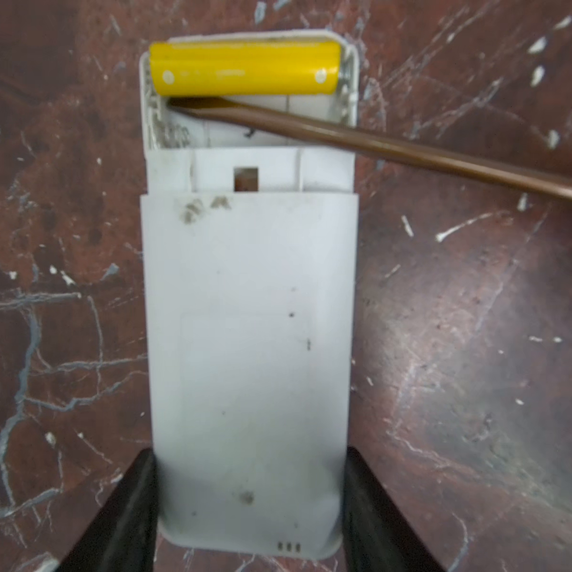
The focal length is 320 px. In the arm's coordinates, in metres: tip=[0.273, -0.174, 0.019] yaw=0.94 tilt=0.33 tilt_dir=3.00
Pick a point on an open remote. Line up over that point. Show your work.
Open remote: at (250, 321)
Going straight down, the gripper lands at: (251, 470)
Gap right in the image ≈ 0.001 m
Gap up in the image ≈ 0.046 m
Image right, in the arm's axes = (cos(yaw), sin(yaw)) = (cos(0.94), sin(0.94)) = (0.590, 0.808)
Image up, in the arm's axes = (-sin(yaw), cos(yaw)) = (-0.808, 0.590)
Move = gap right * image right + gap up * image up = 0.001 * (0.590, 0.808) + 0.046 * (-0.808, 0.590) = (-0.037, 0.028) m
New position = tip + move = (0.273, -0.174) + (-0.037, 0.028) = (0.236, -0.146) m
Length of the move = sqrt((-0.037)^2 + 0.028^2) = 0.046 m
Lined up before the move (within 0.02 m)? 0.046 >= 0.02, so no
